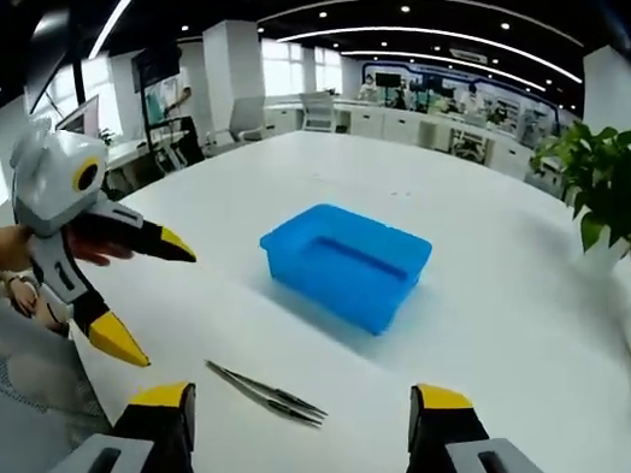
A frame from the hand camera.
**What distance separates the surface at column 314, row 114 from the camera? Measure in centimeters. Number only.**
253.2

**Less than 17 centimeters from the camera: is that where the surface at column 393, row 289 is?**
nope

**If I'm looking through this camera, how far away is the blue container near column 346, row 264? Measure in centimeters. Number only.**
32.9

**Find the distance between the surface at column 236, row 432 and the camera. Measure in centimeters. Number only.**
15.3

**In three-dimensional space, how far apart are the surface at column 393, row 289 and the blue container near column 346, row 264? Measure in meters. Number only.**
0.071

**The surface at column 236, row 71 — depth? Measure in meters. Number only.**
3.350

